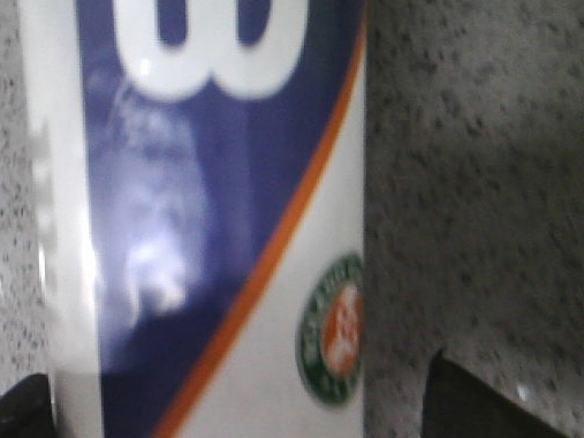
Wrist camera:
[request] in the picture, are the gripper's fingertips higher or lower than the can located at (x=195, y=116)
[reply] lower
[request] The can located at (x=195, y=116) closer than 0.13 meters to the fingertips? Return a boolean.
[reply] true
